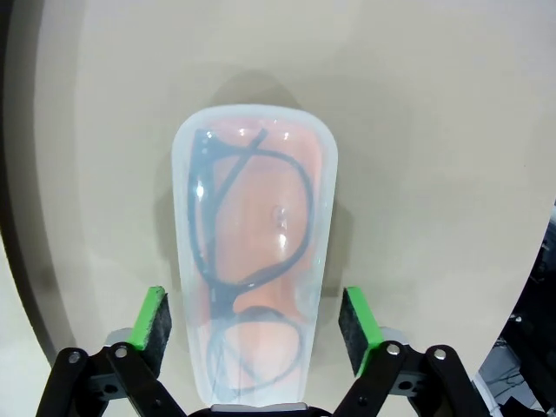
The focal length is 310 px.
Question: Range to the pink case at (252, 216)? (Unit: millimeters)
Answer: approx. 132 millimeters

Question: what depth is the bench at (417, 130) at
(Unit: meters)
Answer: approx. 0.13 meters

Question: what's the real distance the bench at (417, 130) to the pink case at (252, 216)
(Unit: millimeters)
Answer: approx. 83 millimeters

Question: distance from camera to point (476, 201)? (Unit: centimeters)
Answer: approx. 14 centimeters

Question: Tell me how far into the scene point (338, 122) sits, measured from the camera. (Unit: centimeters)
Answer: approx. 13 centimeters

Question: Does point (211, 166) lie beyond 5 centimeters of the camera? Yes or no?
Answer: yes

